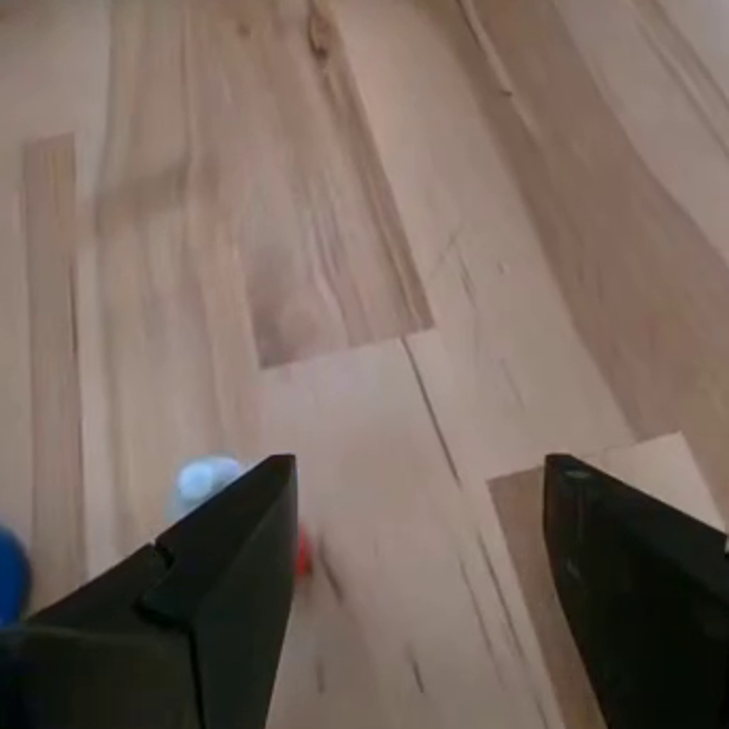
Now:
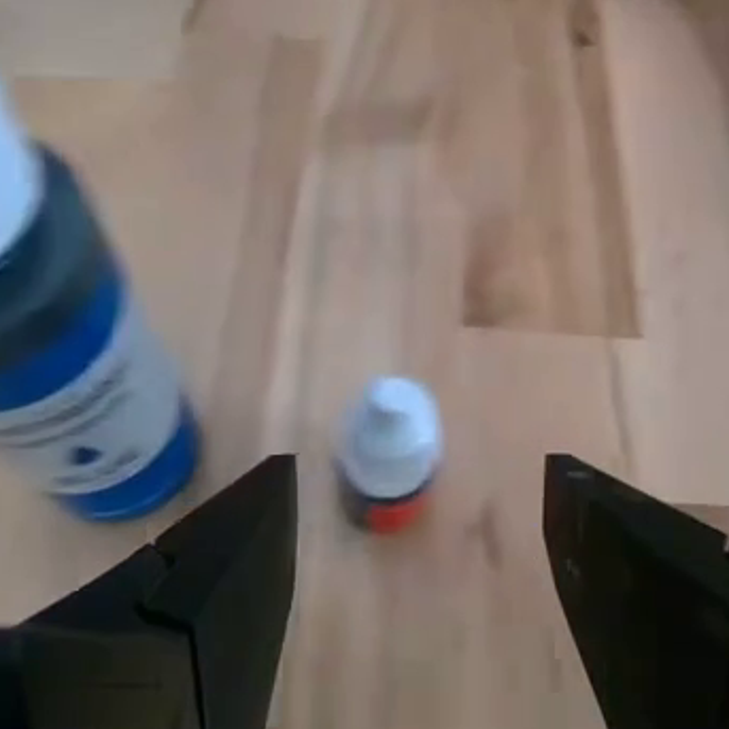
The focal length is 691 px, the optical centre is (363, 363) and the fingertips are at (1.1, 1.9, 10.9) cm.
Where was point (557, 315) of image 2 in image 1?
[350, 329]
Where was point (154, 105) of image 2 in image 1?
out of view
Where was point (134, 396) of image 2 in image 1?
out of view
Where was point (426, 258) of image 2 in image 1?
[212, 314]
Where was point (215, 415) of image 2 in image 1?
[37, 536]
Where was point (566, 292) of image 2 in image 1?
[355, 302]
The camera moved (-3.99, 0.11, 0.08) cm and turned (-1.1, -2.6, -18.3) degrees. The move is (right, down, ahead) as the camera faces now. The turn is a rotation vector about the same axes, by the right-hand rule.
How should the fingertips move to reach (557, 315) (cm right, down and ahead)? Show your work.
In image 1: (350, 329)
Lens distortion: small
Without the rotation = (350, 329) rotated by (1.1, 2.6, 18.3) degrees = (394, 318)
Shift in x = 394 - 557 = -163 px
Pixels from centre = 394 - 363 = 31 px
Depth = (focal length * move right - pixels from centre * move ahead) / shift = (691 * (-3.99) - 31 * 0.08) / (-163) = (-2757.09 - 2.48) / (-163) = -2759.57 / (-163) = 16.9 cm
Right of the camera = (x - centre x) * depth / focal length = (557 - 363) * 16.9 / 691 = 4.7 cm
Down from the camera = (y - centre y) * depth / focal length = (315 - 363) * 16.9 / 691 = -1.2 cm
From the fingertips = (right, down, depth) - fingertips = (4.7, -1.2, 16.9) - (1.1, 1.9, 10.9) = (3.6, -3.1, 6.0) cm
Would the fingertips close on that exact spot? no
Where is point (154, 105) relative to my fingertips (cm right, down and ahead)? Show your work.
In image 1: out of view, so can't triangulate
Depth: about 19.8 cm
Right of the camera: about -6.1 cm
Down from the camera: about -7.5 cm
From the fingertips = (right, down, depth) - fingertips = (-6.1, -7.5, 19.8) - (1.1, 1.9, 10.9) = (-7.2, -9.4, 8.9) cm
Would the fingertips close on that exact spot? no
